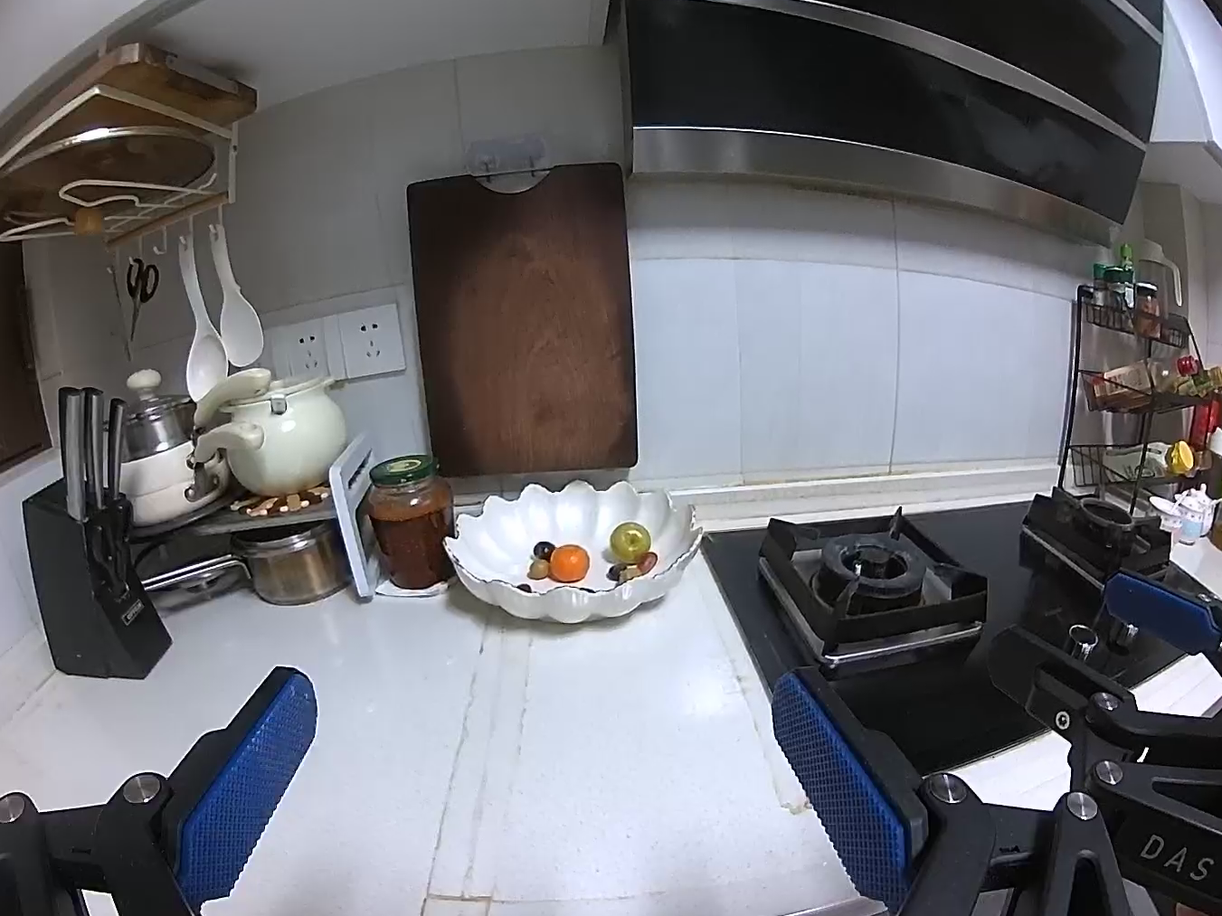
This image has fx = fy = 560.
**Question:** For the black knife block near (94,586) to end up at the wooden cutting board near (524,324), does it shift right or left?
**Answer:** Right.

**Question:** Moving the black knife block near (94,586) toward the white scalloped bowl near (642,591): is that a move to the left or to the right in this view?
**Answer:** Right.

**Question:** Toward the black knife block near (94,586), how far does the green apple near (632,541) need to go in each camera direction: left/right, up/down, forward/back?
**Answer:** Left: 22.8 inches, then down: 1.8 inches, then back: 7.3 inches.

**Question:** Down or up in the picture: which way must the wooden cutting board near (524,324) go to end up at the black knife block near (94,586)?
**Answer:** Down.

